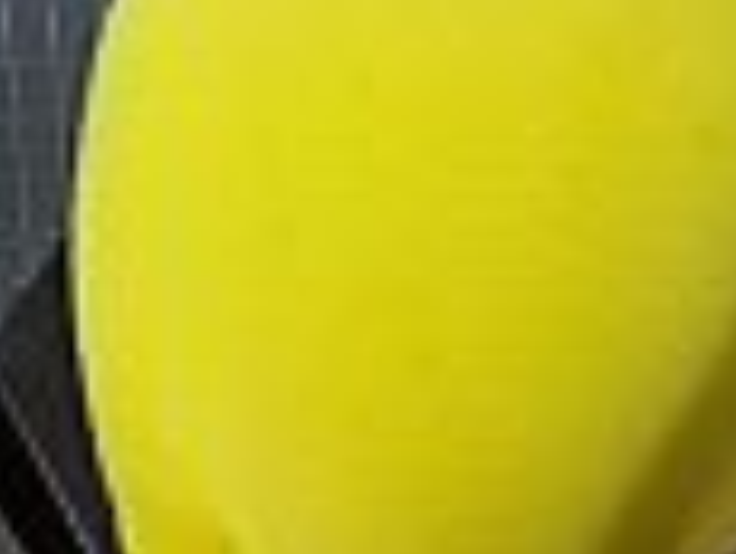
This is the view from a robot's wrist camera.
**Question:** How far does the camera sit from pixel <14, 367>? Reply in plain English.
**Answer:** The estimated depth of pixel <14, 367> from the camera is 48.8 centimetres.

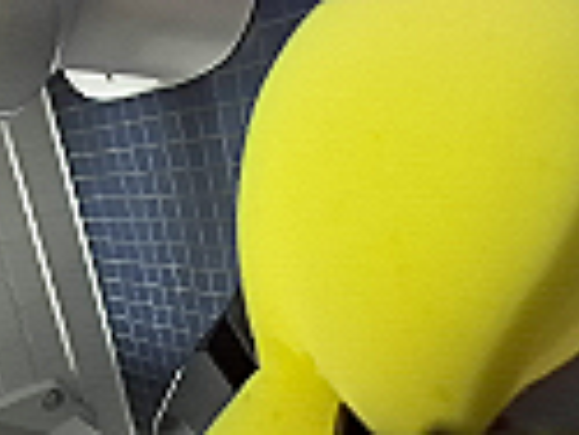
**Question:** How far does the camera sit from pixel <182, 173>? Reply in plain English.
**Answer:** The estimated depth of pixel <182, 173> from the camera is 80.4 centimetres.

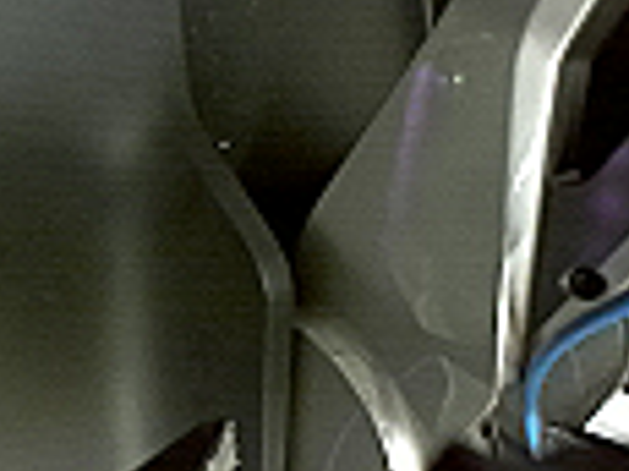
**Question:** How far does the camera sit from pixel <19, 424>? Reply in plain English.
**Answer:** The estimated depth of pixel <19, 424> from the camera is 13.9 centimetres.

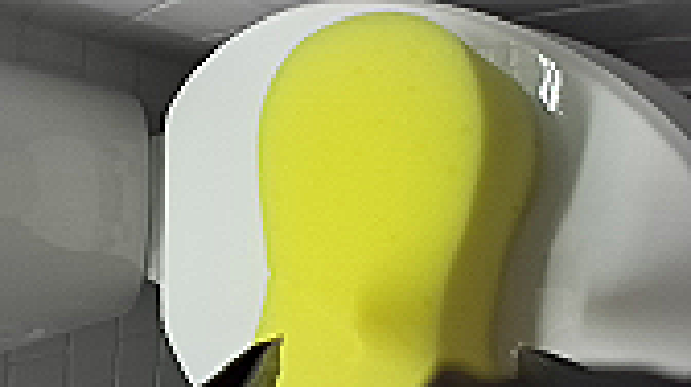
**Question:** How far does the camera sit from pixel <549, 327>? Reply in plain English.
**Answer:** The estimated depth of pixel <549, 327> from the camera is 15.0 centimetres.

